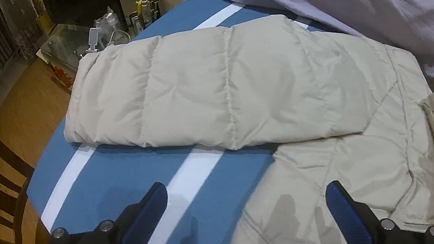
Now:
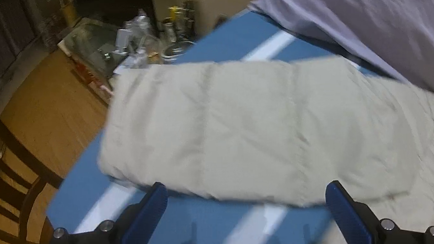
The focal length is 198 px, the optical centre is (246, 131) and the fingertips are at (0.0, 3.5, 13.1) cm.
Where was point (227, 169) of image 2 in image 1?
[162, 119]
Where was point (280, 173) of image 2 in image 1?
[210, 118]
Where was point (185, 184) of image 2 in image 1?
[127, 136]
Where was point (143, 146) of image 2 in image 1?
[95, 110]
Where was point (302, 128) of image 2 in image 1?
[232, 76]
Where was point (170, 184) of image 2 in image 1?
[115, 138]
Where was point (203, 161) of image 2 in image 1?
[142, 115]
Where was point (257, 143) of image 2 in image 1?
[190, 94]
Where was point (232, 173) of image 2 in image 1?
[166, 121]
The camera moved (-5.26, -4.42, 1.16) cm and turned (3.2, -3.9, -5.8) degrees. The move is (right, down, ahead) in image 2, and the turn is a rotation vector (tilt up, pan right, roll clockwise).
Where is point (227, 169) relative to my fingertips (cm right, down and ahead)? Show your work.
In image 1: (162, 119)
Lens distortion: too large to triangulate
Depth ≈ 17.8 cm
Right of the camera = (x − centre x) × depth ÷ focal length = (227 − 246) × 17.8 ÷ 198 = -1.7 cm
Down from the camera = (y − centre y) × depth ÷ focal length = (169 − 131) × 17.8 ÷ 198 = 3.4 cm
Offset = (right, down, depth) − fingertips = (-1.7, 3.4, 17.8) − (0.0, 3.5, 13.1) = (-1.7, -0.1, 4.7) cm
Is that point where the fingertips would close? no
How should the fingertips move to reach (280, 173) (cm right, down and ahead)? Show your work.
In image 1: (210, 118)
Lens distortion: small
Corrected for the turn = (210, 118) rotated by (-3.2, 3.9, 5.8) degrees = (225, 126)
Disparity in x = 225 − 280 = -55 px
Pixels from centre = 225 − 246 = -21 px
Depth = (focal length × move right − pixels from centre × move ahead) ÷ disparity = (198 × (-5.26) − (-21) × 1.16) ÷ (-55) = (-1041.48 − (-24.36)) ÷ (-55) = -1017.12 ÷ (-55) = 18.5 cm
Right of the camera = (x − centre x) × depth ÷ focal length = (280 − 246) × 18.5 ÷ 198 = 3.2 cm
Down from the camera = (y − centre y) × depth ÷ focal length = (173 − 131) × 18.5 ÷ 198 = 3.9 cm
Offset = (right, down, depth) − fingertips = (3.2, 3.9, 18.5) − (0.0, 3.5, 13.1) = (3.2, 0.4, 5.4) cm
Is that point where the fingertips would close? no
